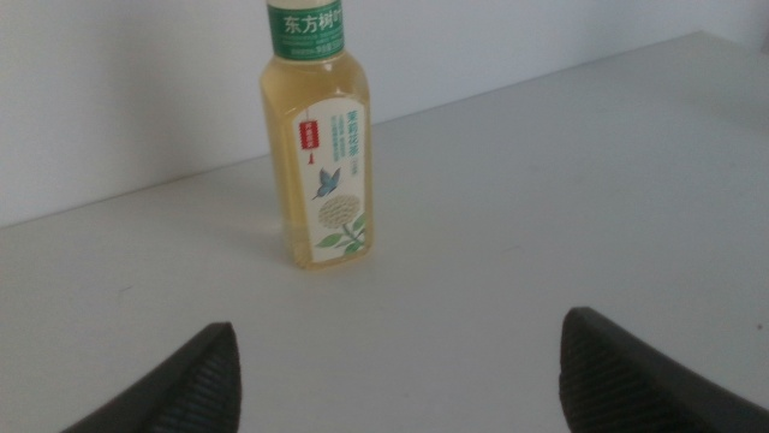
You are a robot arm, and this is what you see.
Question: To get the tool pointing straight at the label at (x=308, y=35), which way do I go and by how much?
Answer: Left 1.8 in / up 2.3 in

Question: Shift the hand to face the yellow tea bottle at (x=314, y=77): how much over and up or down?
Answer: Left 1.7 in / up 1.4 in

Question: how far ahead along the gripper direction is the label at (x=308, y=35)
Answer: 8.1 in

Question: How far does the TCP still need to travel forward to reach the level of the yellow tea bottle?
Answer: 8.2 in

